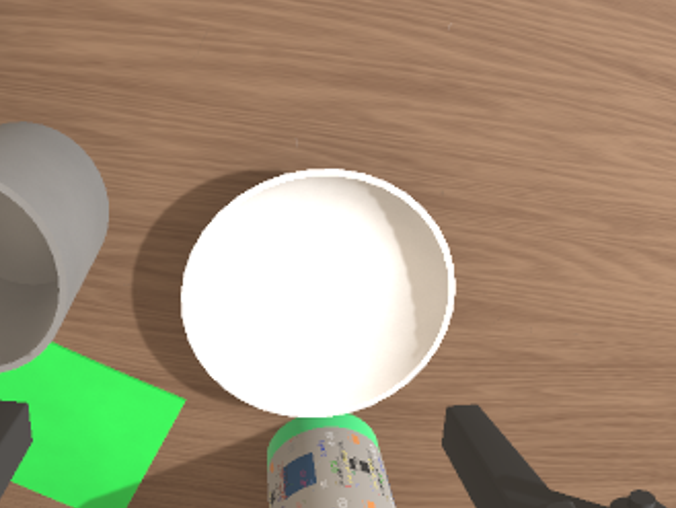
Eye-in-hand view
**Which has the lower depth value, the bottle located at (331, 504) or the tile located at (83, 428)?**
It's the bottle.

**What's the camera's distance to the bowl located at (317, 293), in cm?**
Roughly 32.6 cm from the viewpoint.

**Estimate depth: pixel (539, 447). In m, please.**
0.391 m.

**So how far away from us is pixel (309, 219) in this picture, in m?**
The depth is 0.311 m.

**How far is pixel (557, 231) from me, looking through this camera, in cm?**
Somewhere near 33.7 cm.

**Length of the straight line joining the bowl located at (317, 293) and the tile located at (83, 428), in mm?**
~151 mm

